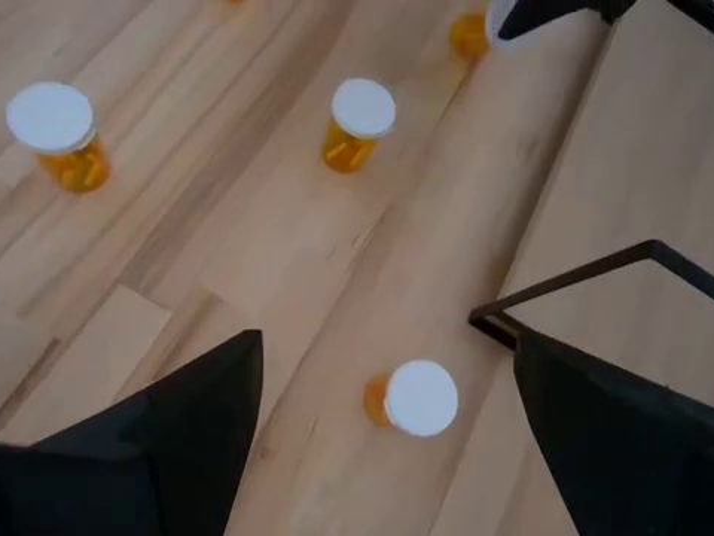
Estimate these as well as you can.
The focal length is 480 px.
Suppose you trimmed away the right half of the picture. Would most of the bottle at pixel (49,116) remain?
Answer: yes
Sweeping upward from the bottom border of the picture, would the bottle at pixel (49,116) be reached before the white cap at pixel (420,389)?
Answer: no
